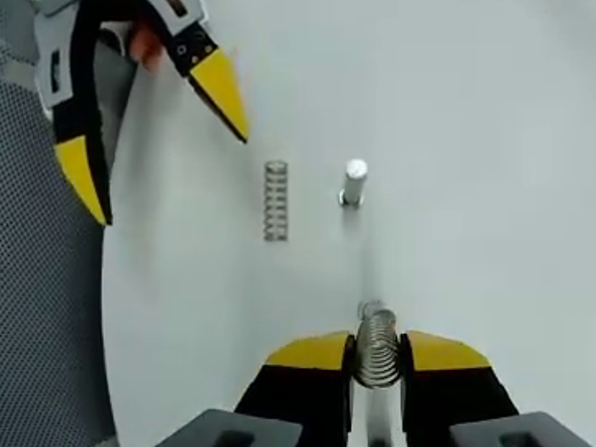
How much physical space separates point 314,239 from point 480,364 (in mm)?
155

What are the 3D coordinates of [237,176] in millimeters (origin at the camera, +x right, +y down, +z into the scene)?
(-43, -32, 242)

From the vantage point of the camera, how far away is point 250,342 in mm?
216

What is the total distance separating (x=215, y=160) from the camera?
24.6 cm

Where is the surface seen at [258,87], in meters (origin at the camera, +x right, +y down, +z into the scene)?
(-0.033, -0.104, 0.256)

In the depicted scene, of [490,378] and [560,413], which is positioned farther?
[560,413]

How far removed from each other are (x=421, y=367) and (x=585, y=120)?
294 millimetres

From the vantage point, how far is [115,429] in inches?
8.33

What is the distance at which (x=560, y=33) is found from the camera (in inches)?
9.70

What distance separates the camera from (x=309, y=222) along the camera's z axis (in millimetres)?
229

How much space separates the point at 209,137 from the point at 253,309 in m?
0.128

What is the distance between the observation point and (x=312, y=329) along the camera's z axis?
21.4 cm

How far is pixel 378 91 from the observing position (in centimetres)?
24.6

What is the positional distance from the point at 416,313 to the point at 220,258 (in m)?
0.132

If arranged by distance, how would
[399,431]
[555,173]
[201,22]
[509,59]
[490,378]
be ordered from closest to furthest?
1. [490,378]
2. [201,22]
3. [399,431]
4. [555,173]
5. [509,59]

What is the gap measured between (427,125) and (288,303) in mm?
160

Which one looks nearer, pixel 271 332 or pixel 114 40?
pixel 271 332

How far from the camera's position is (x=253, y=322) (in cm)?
21.9

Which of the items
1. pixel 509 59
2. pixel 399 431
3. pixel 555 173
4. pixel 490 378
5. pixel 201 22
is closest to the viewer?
pixel 490 378

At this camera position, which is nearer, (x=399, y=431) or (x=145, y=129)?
(x=399, y=431)

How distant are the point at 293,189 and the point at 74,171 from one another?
0.141 m

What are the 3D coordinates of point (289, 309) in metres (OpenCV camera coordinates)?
(-0.006, 0.055, 0.218)

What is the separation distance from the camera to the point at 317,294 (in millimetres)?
218
